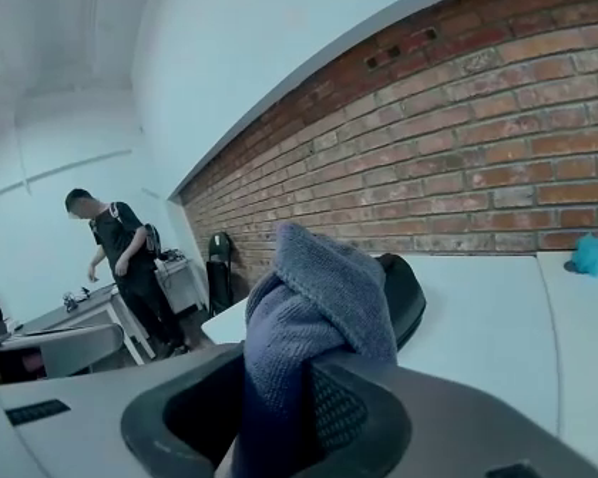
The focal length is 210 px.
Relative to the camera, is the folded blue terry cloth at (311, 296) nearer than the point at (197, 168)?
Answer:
Yes.
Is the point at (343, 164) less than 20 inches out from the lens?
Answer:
No.
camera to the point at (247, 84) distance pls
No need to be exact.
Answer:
Maybe 29 inches.
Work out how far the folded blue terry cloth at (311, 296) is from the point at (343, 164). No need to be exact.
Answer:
30 inches or so.
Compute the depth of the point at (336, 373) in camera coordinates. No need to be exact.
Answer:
Approximately 3 inches.
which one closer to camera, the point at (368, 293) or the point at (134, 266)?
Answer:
The point at (368, 293) is nearer.
